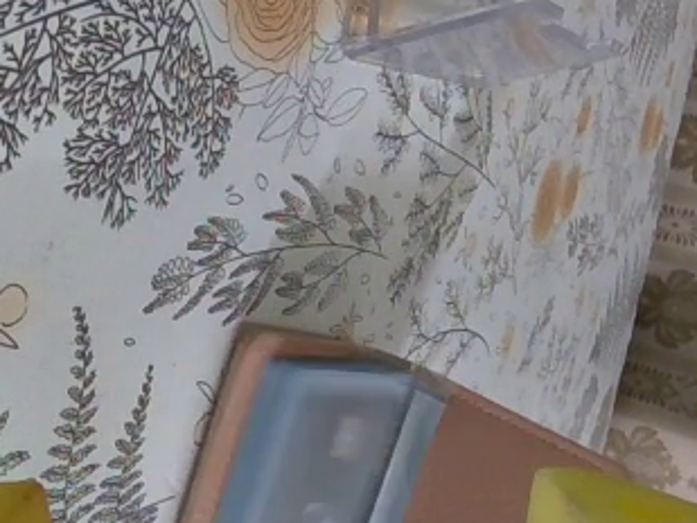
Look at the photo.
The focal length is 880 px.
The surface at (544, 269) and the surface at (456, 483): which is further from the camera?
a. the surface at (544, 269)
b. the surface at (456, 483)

a. the surface at (544, 269)

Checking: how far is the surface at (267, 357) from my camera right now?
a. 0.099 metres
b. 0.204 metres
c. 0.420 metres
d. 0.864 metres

b. 0.204 metres

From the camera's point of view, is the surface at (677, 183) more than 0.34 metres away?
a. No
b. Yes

b. Yes

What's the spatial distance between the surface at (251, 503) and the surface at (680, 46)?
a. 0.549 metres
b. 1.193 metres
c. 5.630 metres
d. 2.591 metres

a. 0.549 metres

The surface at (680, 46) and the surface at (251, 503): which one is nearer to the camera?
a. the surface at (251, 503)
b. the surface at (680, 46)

a. the surface at (251, 503)

